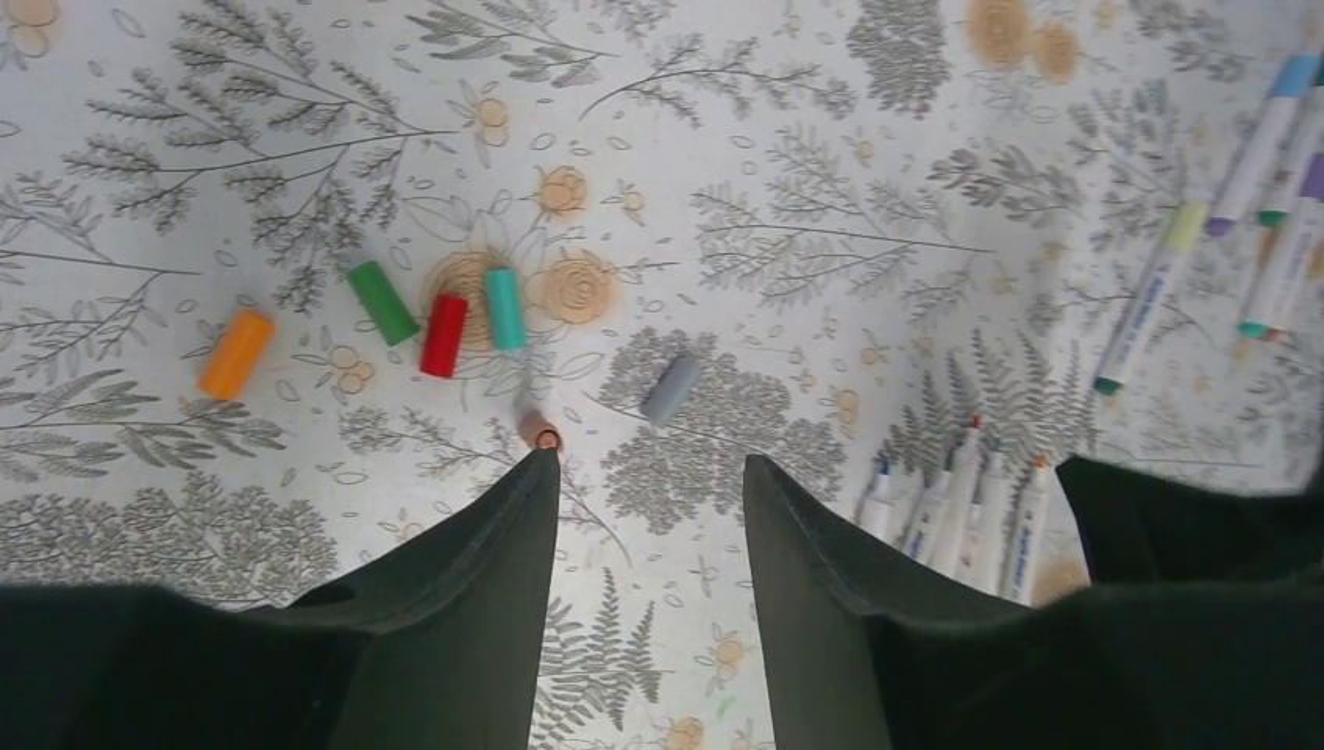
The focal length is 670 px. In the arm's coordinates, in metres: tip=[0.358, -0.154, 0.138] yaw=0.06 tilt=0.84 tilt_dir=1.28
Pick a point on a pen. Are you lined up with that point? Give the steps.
Pen: at (1184, 233)
Where the gripper would land, going straight down: (542, 398)
Gap right in the image ~ 0.379 m
Gap up in the image ~ 0.084 m
Image right, in the arm's axes = (cos(yaw), sin(yaw)) = (cos(0.06), sin(0.06)) = (0.998, 0.060)
Image up, in the arm's axes = (-sin(yaw), cos(yaw)) = (-0.060, 0.998)
Move = gap right * image right + gap up * image up = 0.379 * (0.998, 0.060) + 0.084 * (-0.060, 0.998) = (0.373, 0.107) m
Goal = tip + move = (0.358, -0.154) + (0.373, 0.107) = (0.731, -0.047) m
Distance to move = sqrt(0.373**2 + 0.107**2) = 0.388 m
Lined up (within 0.02 m)? 0.388 >= 0.02, so no
